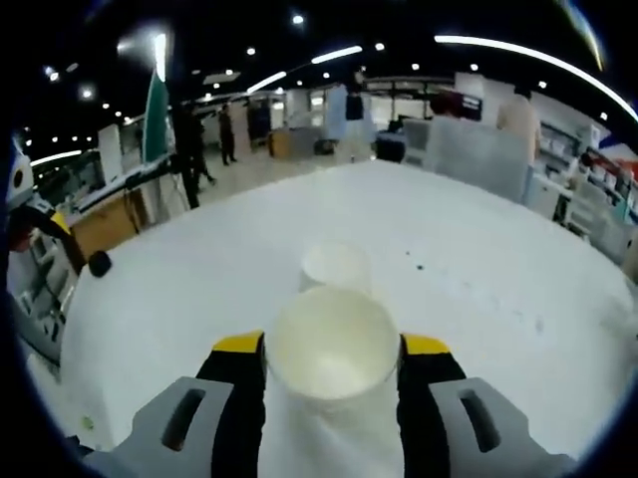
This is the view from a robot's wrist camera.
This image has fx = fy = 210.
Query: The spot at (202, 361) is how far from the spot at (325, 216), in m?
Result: 0.326m or so.
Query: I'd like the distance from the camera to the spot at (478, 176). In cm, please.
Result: 64.1cm or so.
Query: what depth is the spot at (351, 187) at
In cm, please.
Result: Around 56.1cm.
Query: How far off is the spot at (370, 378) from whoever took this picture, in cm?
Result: I'd estimate 7.9cm.
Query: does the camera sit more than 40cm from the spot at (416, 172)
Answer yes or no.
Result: Yes
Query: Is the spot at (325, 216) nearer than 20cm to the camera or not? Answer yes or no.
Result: No
